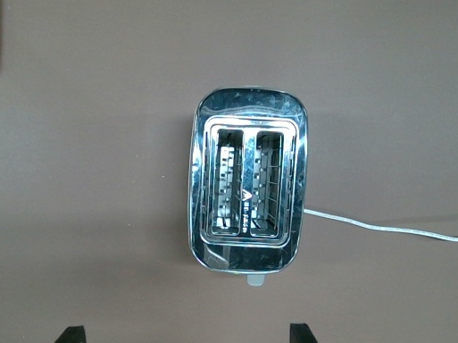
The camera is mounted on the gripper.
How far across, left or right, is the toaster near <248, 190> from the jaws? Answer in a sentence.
The left/right displacement of the toaster near <248, 190> relative to the tool tip is 6.4 centimeters right.
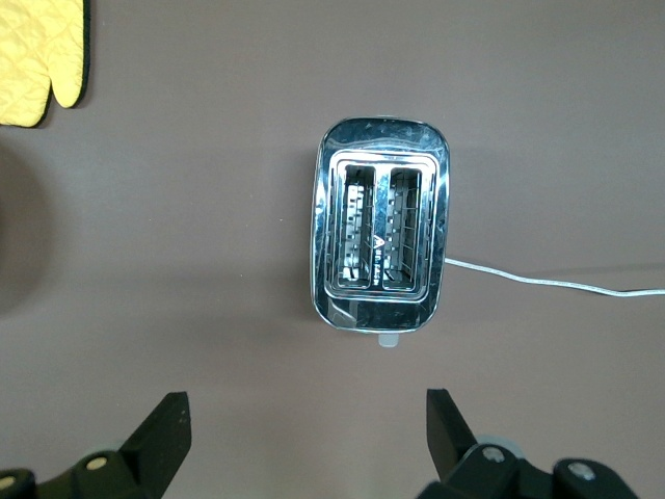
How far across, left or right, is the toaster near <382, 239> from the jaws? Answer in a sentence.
The left/right displacement of the toaster near <382, 239> relative to the tool tip is 6.9 centimeters right.
